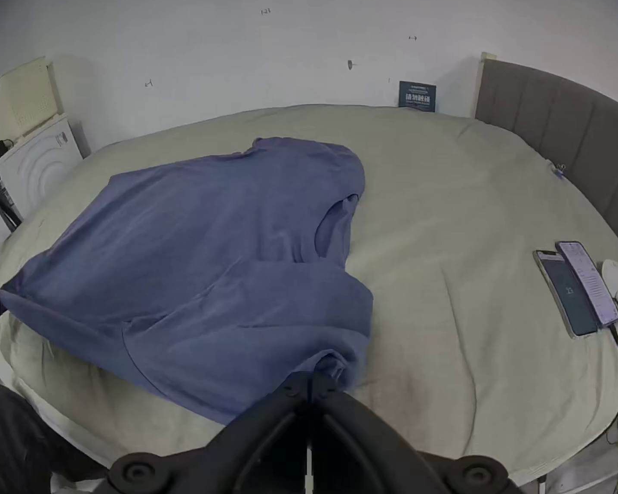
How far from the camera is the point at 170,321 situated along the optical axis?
0.208 meters

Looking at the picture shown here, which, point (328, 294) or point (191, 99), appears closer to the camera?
point (328, 294)

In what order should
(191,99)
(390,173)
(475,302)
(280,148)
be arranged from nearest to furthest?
1. (475,302)
2. (390,173)
3. (280,148)
4. (191,99)

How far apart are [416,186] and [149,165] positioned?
0.667m

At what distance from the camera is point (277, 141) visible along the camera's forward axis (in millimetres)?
476

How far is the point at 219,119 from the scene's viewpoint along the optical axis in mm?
920

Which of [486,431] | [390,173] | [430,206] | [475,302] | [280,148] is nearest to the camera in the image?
[486,431]

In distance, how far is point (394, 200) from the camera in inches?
13.76

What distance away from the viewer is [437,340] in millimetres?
193

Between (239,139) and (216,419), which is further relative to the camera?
(239,139)

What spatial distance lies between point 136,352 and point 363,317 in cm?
21.9

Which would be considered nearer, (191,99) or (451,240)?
(451,240)

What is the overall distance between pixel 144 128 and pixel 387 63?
1.259 metres

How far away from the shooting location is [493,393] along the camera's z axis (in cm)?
14.7

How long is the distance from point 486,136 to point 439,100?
0.475 m

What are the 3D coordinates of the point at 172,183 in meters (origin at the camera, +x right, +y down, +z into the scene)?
(-0.257, -0.125, 0.409)

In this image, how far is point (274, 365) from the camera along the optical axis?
0.563ft

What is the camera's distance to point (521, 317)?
0.194 m

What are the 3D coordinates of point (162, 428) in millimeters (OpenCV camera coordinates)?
(-137, 161, 154)

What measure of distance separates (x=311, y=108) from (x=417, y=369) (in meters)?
0.987

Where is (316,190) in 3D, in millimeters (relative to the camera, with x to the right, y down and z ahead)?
(11, -85, 358)

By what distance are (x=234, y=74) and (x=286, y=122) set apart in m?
0.506

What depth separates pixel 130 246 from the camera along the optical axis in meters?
0.301
